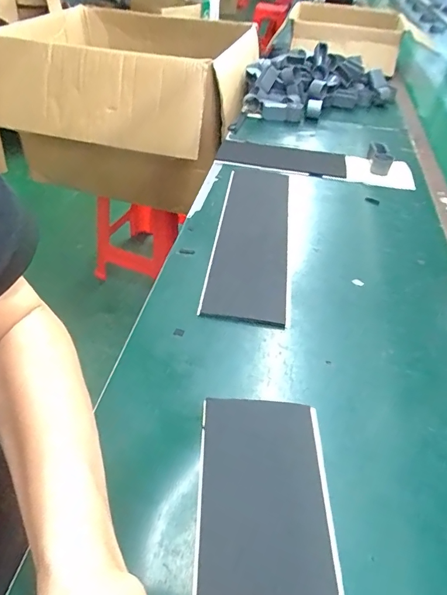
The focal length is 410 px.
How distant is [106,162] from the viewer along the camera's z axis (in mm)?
1151

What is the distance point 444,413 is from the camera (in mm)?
412

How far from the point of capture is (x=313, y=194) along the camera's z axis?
76.5 centimetres

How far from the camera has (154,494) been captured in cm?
33.7

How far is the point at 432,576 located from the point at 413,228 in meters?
0.53

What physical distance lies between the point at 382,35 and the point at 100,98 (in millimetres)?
965

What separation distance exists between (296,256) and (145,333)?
0.27 m

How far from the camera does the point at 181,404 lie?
1.332 ft

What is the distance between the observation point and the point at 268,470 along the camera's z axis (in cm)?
35.4

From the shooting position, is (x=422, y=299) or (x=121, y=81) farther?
(x=121, y=81)

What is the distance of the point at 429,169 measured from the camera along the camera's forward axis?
3.011 feet

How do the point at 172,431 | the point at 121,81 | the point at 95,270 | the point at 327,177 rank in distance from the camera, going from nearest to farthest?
the point at 172,431
the point at 327,177
the point at 121,81
the point at 95,270

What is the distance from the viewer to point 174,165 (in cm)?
108.4

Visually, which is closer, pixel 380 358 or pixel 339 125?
pixel 380 358

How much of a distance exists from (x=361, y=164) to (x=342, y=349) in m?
0.53

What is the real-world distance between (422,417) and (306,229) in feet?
1.21

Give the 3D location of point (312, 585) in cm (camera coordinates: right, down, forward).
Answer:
(6.3, 20.5, 29.3)

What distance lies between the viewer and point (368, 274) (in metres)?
0.58

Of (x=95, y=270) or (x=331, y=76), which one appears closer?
(x=331, y=76)

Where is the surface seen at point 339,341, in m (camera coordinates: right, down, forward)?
(0.136, 0.051, 0.483)

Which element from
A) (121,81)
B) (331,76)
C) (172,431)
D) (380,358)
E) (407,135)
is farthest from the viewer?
(331,76)

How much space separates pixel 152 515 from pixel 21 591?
0.10 metres

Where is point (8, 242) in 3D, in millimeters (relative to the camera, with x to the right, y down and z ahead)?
(-154, -39, 295)
